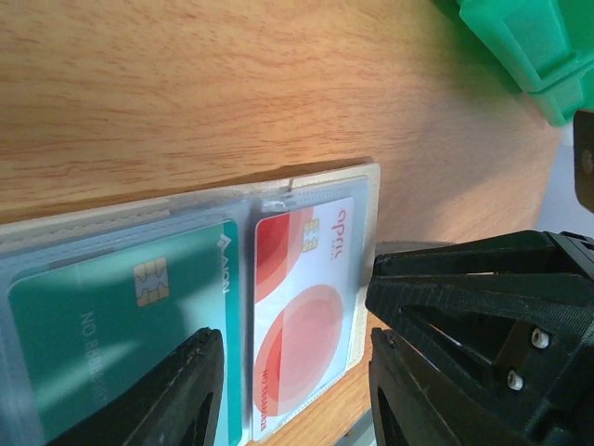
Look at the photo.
**Question:** The teal plastic card at pixel (99, 320) is fixed. To meet it, should the white VIP card at pixel (306, 295) go farther from the camera or closer to the camera? Reply with one of those two words.
**Answer:** closer

**Question:** Judging by the picture, is the teal plastic card at pixel (99, 320) right of the gripper or left of it?
**Answer:** left

**Question:** From the viewpoint of the camera, is the teal plastic card at pixel (99, 320) to the right or left of the white VIP card at pixel (306, 295)?
**Answer:** left

**Question:** robot gripper, reach the teal plastic card at pixel (99, 320): which vertical image direction?
**Answer:** up

